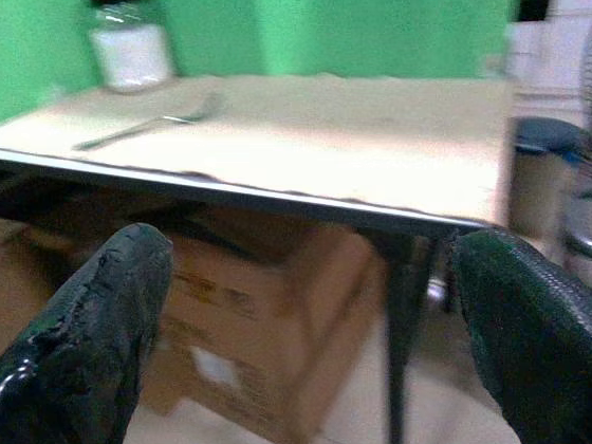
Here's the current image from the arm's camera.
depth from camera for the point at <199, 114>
20.5 inches
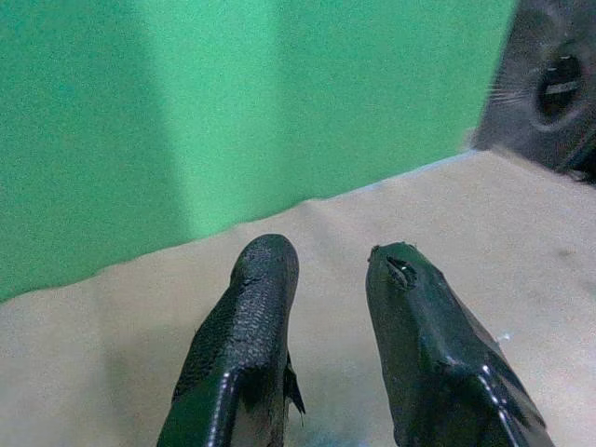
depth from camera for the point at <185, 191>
10.7 inches
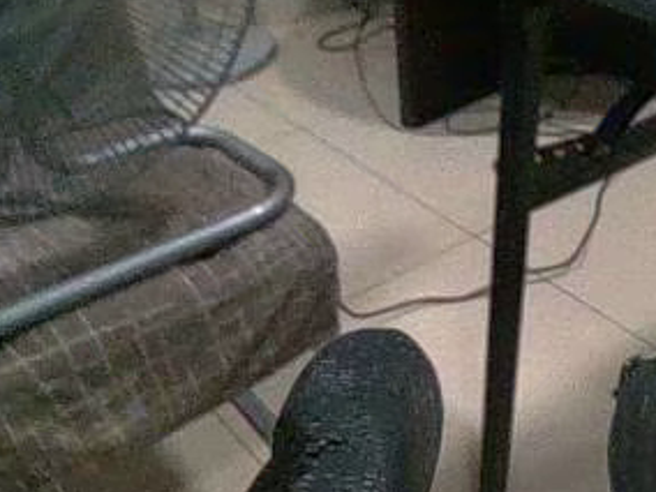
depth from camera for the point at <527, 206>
29.3 inches
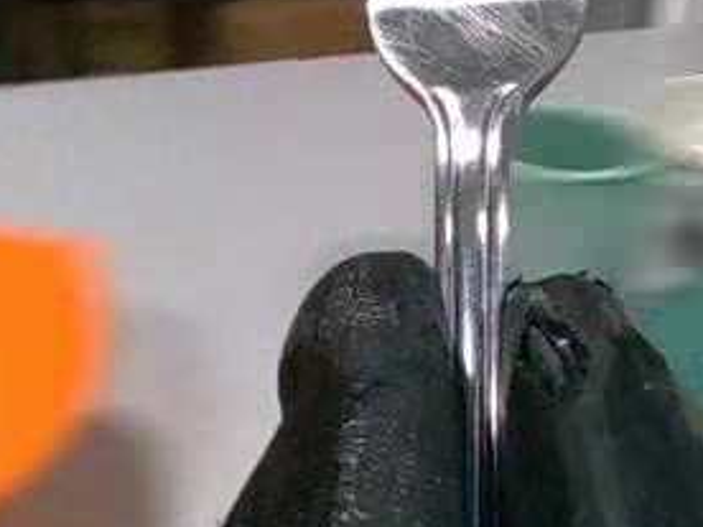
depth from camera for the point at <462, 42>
4.4 inches
